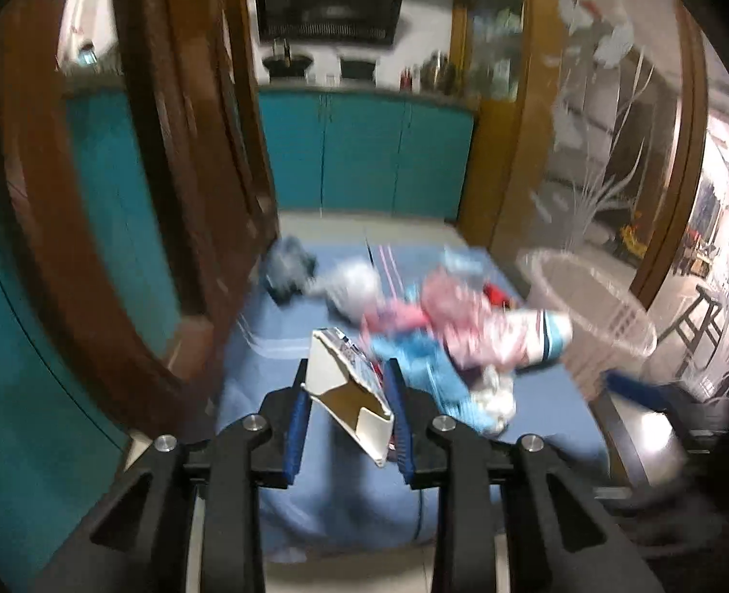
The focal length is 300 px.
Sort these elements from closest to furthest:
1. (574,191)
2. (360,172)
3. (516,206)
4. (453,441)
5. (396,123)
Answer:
(453,441) < (574,191) < (516,206) < (396,123) < (360,172)

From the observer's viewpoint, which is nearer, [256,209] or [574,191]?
[256,209]

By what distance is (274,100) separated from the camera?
125.0 cm

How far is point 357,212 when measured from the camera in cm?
169.8

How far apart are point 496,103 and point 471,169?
453mm

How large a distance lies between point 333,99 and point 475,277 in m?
1.377

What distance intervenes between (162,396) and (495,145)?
1619 mm

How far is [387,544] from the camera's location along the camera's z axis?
7.32 inches

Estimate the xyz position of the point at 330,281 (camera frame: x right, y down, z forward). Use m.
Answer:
(-0.040, -0.017, 0.344)

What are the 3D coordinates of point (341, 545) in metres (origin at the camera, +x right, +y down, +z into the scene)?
(-0.015, 0.202, 0.177)

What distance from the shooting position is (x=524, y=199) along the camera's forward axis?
1097mm

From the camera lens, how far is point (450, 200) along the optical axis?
170.5 centimetres

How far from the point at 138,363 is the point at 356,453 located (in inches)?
7.21

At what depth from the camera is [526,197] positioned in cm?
108.1

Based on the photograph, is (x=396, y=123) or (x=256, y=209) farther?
(x=396, y=123)

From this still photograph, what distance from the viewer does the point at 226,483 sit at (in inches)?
2.08

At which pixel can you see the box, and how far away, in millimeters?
(347,394), 97 millimeters

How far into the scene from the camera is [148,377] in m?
0.117
